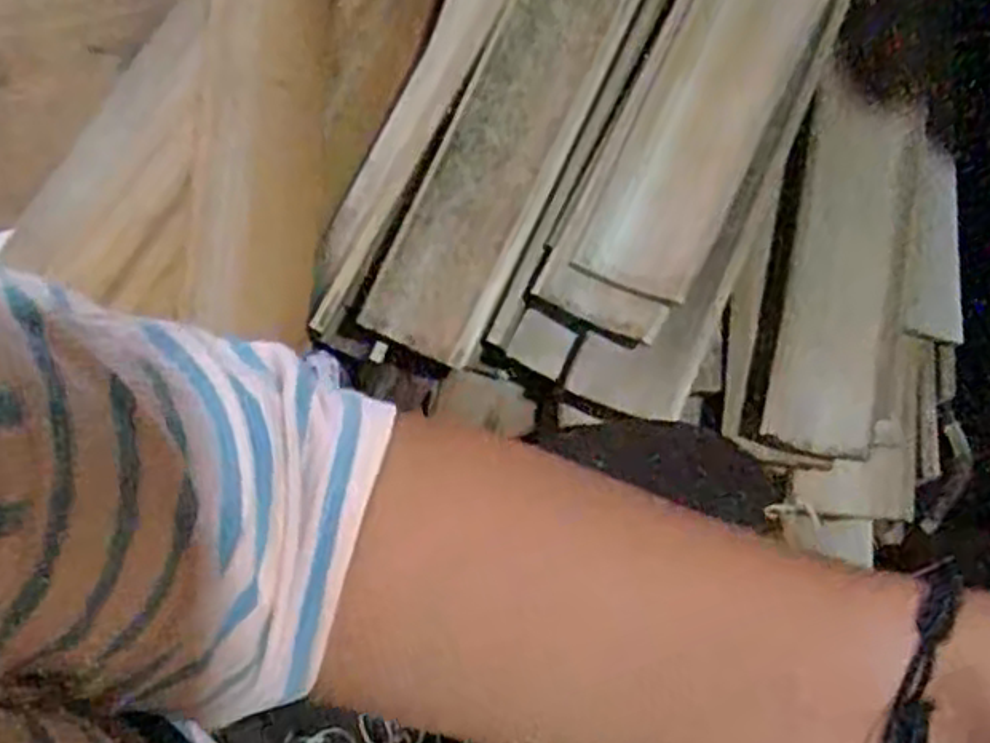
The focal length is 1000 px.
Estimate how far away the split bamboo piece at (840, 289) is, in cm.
59.3
